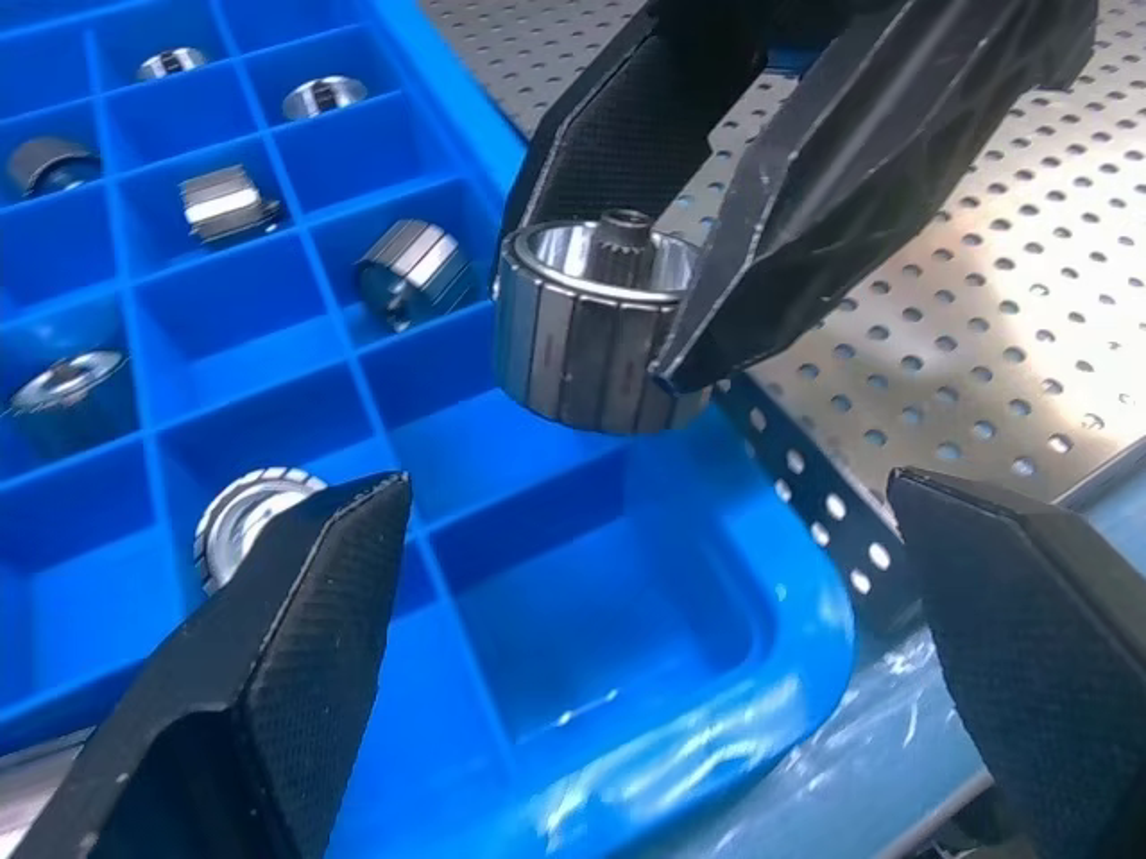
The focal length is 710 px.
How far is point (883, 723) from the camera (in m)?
0.17
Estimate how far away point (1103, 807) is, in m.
0.06
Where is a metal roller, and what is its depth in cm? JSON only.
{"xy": [586, 290], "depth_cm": 9.8}
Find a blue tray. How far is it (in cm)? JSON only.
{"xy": [622, 627], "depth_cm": 17.8}
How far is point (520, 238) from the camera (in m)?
0.11
